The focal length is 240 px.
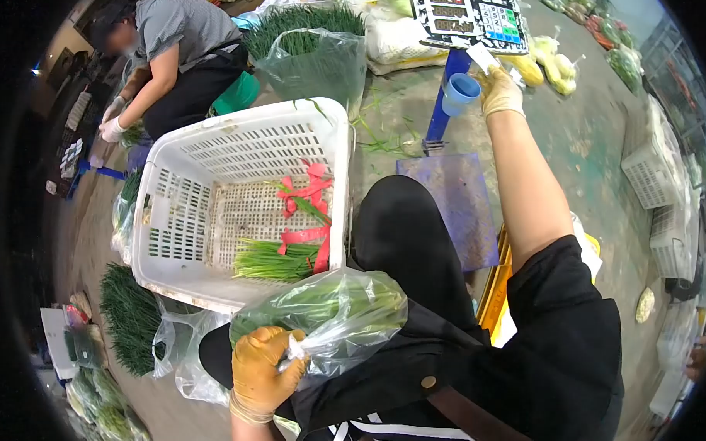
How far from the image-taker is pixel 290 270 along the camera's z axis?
742 mm

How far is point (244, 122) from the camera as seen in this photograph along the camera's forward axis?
1.772 ft

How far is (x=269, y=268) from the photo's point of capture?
0.746 meters

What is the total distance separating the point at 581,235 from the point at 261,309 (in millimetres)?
800

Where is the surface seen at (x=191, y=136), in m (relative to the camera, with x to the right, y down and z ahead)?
(-0.486, -0.248, 0.557)

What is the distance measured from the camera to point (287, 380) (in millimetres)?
228

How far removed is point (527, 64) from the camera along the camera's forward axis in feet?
2.159

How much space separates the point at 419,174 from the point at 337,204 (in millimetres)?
369

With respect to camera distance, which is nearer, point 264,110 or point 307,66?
point 264,110

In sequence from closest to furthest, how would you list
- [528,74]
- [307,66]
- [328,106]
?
[328,106]
[307,66]
[528,74]

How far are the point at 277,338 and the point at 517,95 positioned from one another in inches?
18.58

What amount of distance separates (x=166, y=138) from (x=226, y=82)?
1.066ft

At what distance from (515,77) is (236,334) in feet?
4.060

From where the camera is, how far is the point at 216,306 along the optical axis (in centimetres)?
42.9

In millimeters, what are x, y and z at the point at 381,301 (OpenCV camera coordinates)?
(34, 99, 275)

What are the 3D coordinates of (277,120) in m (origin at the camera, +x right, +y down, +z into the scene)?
(-0.194, -0.250, 0.543)

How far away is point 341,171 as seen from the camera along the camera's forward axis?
0.455 meters

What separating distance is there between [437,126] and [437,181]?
16.9cm

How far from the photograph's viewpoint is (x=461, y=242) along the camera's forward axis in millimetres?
657

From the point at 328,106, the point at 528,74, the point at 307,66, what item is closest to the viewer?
the point at 328,106

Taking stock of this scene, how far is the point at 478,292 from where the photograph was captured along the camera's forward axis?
0.681m

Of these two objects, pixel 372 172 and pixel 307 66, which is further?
pixel 372 172

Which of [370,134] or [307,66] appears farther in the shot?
[370,134]
